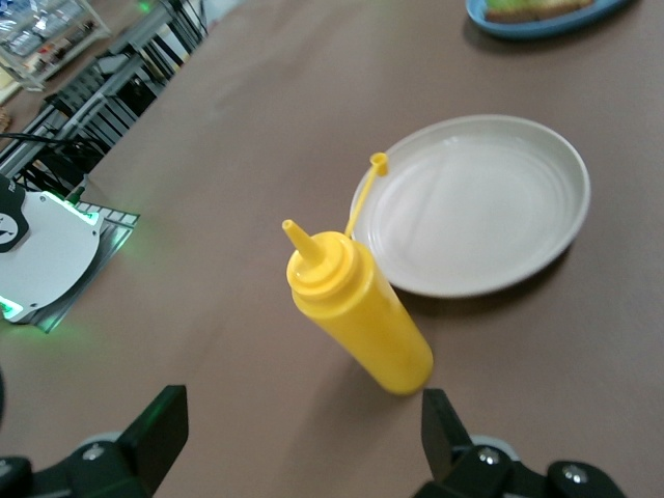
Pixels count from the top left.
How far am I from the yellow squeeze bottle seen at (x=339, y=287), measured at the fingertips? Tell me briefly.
The distance from the fingertips to the yellow squeeze bottle seen at (x=339, y=287) is 5.0 cm.

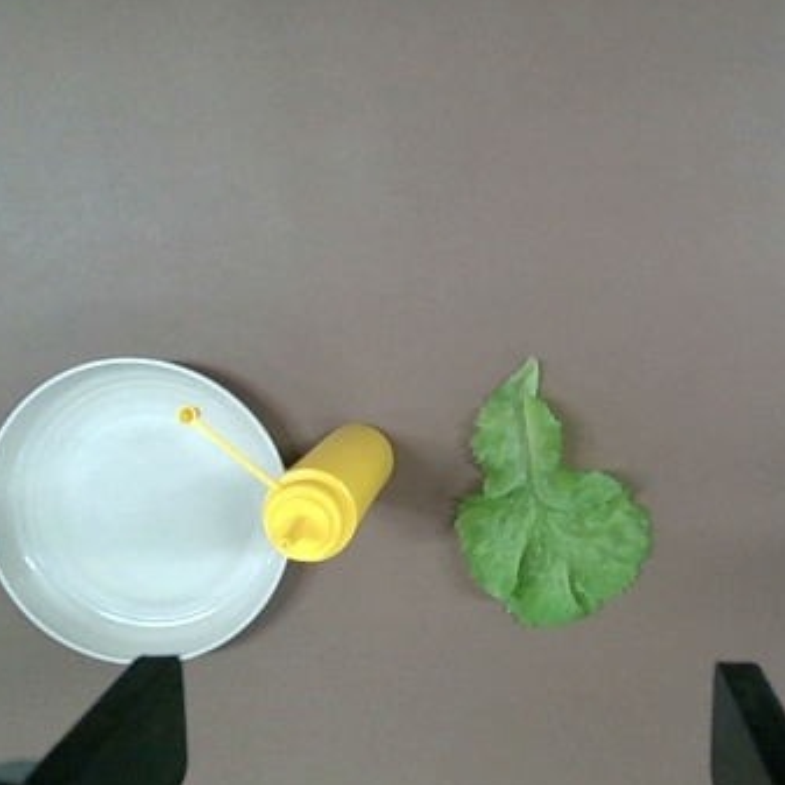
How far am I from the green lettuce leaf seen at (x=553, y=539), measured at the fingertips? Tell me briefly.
The distance from the fingertips to the green lettuce leaf seen at (x=553, y=539) is 41.7 cm.

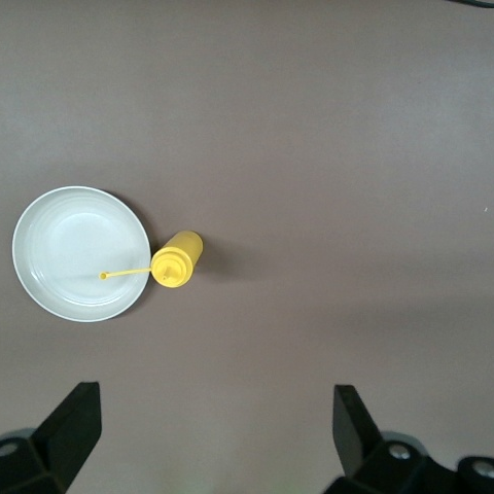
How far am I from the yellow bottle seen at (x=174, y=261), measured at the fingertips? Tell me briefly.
The distance from the fingertips to the yellow bottle seen at (x=174, y=261) is 28.7 cm.

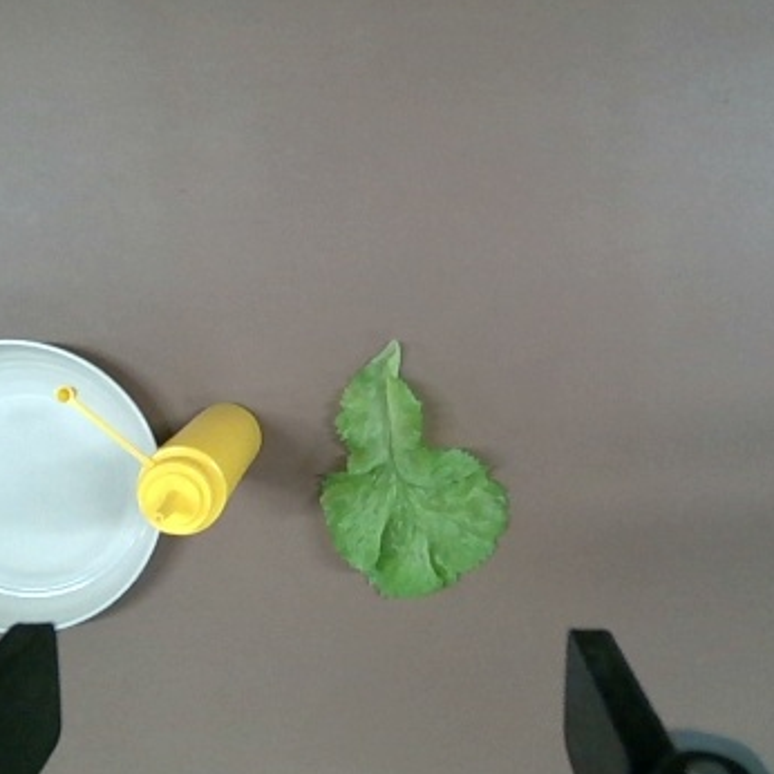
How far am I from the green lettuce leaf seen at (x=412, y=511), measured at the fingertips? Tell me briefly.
The distance from the fingertips to the green lettuce leaf seen at (x=412, y=511) is 41.9 cm.

